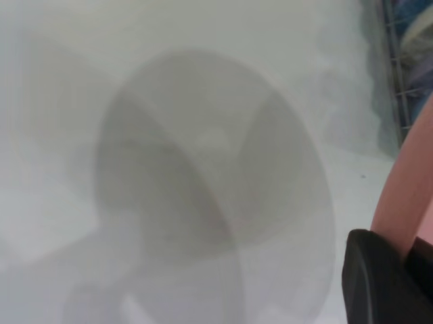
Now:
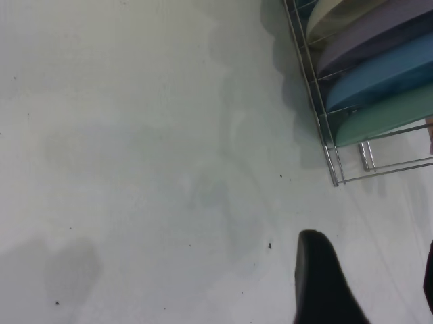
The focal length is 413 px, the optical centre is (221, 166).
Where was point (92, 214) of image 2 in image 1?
[210, 158]
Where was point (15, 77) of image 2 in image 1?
[166, 18]
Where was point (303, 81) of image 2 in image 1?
[390, 91]
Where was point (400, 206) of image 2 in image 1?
out of view
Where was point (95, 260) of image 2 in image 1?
[208, 201]
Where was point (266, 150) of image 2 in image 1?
[354, 146]
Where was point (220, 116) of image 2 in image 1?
[319, 102]
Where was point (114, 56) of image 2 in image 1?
[242, 22]
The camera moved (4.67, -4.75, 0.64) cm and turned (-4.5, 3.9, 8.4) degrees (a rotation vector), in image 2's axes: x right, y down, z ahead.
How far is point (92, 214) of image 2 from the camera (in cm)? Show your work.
Match in image 1: (210, 158)
Lens distortion: small
Corrected for the turn = (210, 158) rotated by (4.5, -3.9, -8.4) degrees = (178, 129)
Disparity in x = 178 - 92 = 86 px
Pixels from centre = 178 - 221 = -43 px
Depth = (focal length · move right - pixels from centre · move ahead) / disparity = (413 · 4.67 - (-43) · 0.64) / 86 = (1928.71 - (-27.52)) / 86 = 1956.23 / 86 = 22.7 cm
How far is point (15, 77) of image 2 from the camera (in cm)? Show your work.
Match in image 1: (166, 18)
Lens distortion: small
Corrected for the turn = (166, 18) rotated by (4.5, -3.9, -8.4) degrees = (110, -10)
Disparity in x = 110 - 15 = 95 px
Pixels from centre = 110 - 221 = -111 px
Depth = (focal length · move right - pixels from centre · move ahead) / disparity = (413 · 4.67 - (-111) · 0.64) / 95 = (1928.71 - (-71.04)) / 95 = 1999.75 / 95 = 21.1 cm
